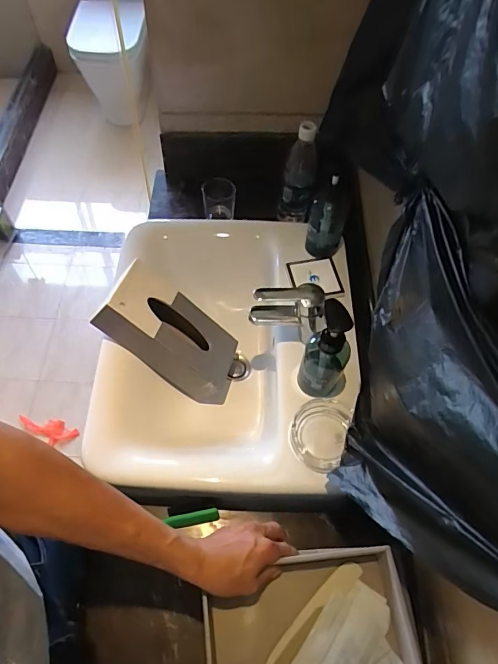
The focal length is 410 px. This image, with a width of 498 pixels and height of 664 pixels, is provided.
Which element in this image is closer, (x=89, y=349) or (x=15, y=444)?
(x=15, y=444)

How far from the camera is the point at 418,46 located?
0.47m

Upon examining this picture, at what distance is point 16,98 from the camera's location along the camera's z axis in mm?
2293

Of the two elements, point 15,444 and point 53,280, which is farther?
point 53,280

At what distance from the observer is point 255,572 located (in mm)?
419

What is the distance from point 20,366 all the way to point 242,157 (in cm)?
124.9

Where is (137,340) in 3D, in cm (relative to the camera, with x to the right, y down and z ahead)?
(-18.7, 1.8, 67.0)

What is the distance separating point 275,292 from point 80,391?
1.22 metres

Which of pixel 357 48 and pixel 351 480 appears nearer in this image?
pixel 351 480

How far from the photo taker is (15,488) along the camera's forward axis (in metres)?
0.31

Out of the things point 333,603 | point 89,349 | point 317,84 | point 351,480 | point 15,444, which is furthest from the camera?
point 89,349

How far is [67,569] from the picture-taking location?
0.55 meters

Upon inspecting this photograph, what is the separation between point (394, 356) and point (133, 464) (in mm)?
392

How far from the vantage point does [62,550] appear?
55.0cm

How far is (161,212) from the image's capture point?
104.6 centimetres

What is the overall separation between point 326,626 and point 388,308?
0.37 metres

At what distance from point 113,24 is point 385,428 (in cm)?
205.6

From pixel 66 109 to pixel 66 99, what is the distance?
5.6 centimetres

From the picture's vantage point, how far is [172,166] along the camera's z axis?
101.8 cm

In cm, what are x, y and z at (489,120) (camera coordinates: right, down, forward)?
(17.1, -14.9, 33.2)

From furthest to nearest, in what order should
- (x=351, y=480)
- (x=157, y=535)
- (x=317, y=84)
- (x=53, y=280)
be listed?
1. (x=53, y=280)
2. (x=317, y=84)
3. (x=351, y=480)
4. (x=157, y=535)

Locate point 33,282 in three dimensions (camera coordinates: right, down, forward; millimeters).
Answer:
(-1134, -249, 2127)

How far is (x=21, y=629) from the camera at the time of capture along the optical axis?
290 mm
